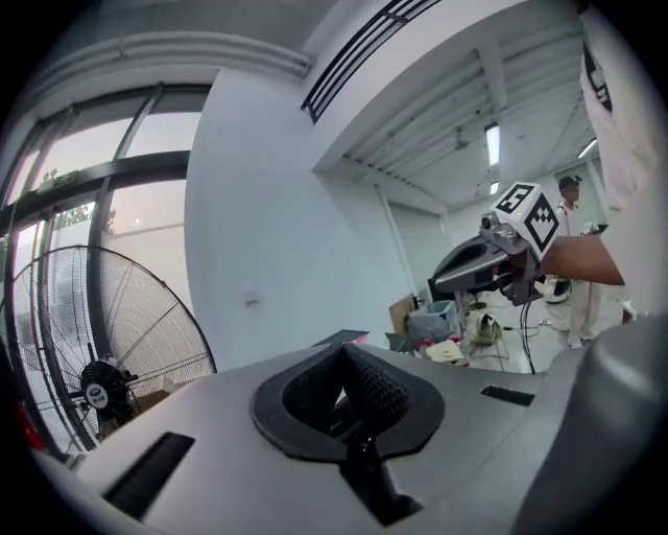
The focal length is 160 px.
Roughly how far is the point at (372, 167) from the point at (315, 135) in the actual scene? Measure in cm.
I get 102.8 cm.
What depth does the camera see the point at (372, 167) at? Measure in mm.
The camera is 2129 mm from the point at (372, 167).
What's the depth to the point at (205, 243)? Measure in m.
About 0.848 m from the camera.
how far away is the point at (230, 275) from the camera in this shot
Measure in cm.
It's about 91.6 cm away.
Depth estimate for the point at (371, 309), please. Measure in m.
The camera is 1.581 m from the point at (371, 309).
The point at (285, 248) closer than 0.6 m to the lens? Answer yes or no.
no
